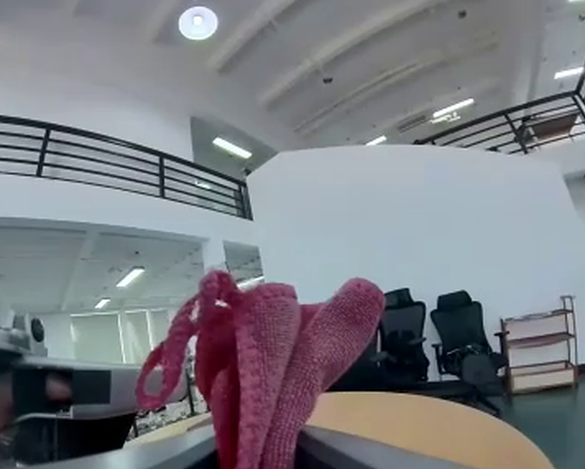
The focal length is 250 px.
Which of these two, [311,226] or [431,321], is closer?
[431,321]

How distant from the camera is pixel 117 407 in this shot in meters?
0.14

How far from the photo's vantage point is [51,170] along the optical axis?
7.003 ft

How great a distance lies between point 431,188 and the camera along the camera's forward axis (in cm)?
273.4

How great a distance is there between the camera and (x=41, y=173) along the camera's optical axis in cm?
201.3

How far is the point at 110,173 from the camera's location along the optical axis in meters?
2.69

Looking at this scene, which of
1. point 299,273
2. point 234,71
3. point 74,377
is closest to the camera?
point 74,377

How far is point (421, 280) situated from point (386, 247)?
53.1 centimetres

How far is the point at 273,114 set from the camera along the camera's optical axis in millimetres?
6091

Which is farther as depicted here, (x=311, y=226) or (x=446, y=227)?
(x=311, y=226)

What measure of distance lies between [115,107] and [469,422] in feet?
14.94

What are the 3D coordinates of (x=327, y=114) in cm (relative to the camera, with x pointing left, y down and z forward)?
(-91.4, -305.1, 635.1)

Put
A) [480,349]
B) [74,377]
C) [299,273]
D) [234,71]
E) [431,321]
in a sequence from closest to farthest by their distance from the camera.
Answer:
1. [74,377]
2. [480,349]
3. [431,321]
4. [299,273]
5. [234,71]

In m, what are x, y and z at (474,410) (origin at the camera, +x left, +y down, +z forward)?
(-0.464, 0.392, 0.446)

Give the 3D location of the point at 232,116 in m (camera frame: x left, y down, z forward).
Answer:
(1.135, -2.410, 4.906)

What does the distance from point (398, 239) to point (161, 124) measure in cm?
375.8

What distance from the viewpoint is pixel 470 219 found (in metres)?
2.46

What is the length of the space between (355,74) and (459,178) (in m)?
4.17

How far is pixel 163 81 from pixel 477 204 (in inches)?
191.89

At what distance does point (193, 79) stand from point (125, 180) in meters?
2.73

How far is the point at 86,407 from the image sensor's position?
0.12 metres

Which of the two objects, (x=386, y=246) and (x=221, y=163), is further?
(x=221, y=163)

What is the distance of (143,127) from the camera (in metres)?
3.35
